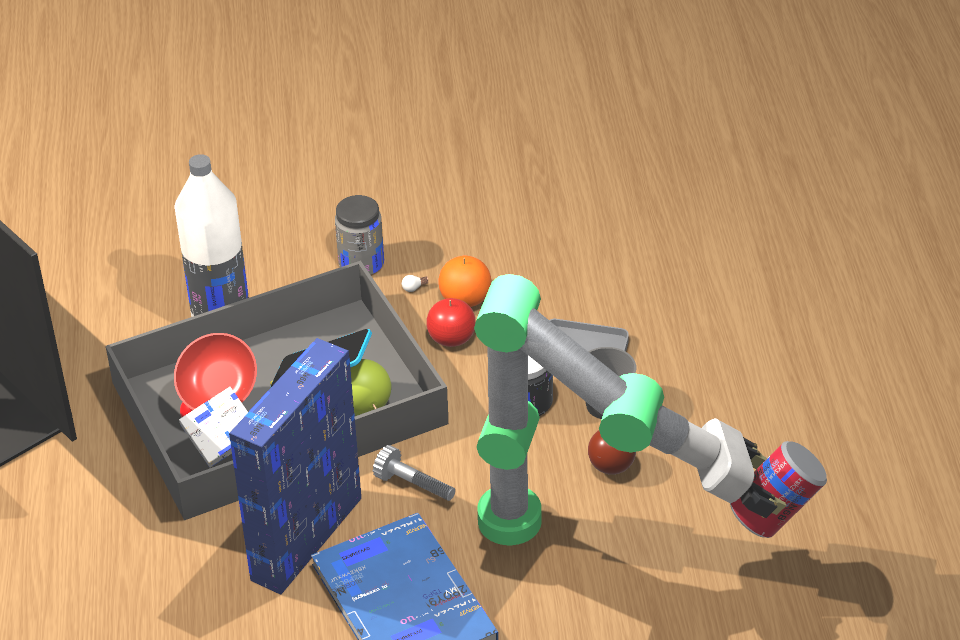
Operator: What's the distance from my viewpoint to the bottle @ 210,240?
Robot: 10 feet
Operator: What's the distance from my viewpoint to the bulb @ 413,282?
Robot: 11 feet
Operator: What's the distance from my viewpoint to the surface at 736,479?
Robot: 9 feet
